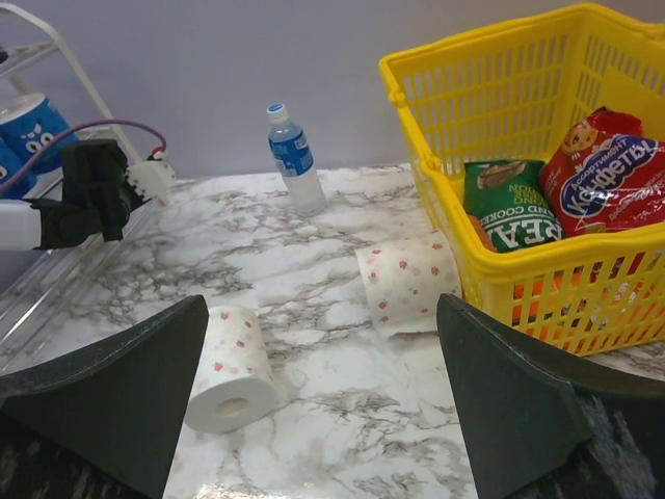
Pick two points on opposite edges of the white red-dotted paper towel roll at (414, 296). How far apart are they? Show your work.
Physical size ~ 11.8 cm
Edges: (401, 239), (422, 330)
Size in pixels = sqrt((422 - 401)**2 + (330 - 239)**2) = 93 px
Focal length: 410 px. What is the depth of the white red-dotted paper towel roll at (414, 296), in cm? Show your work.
Distance from the camera = focal length * physical size / size in pixels = 410 * 11.8 / 93 = 52.0 cm
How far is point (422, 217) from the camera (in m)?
0.701
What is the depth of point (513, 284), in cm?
32.5
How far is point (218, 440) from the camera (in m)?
0.503
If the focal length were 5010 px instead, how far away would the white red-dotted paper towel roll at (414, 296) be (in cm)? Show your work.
Distance from the camera = focal length * physical size / size in pixels = 5010 * 11.8 / 93 = 635.7 cm
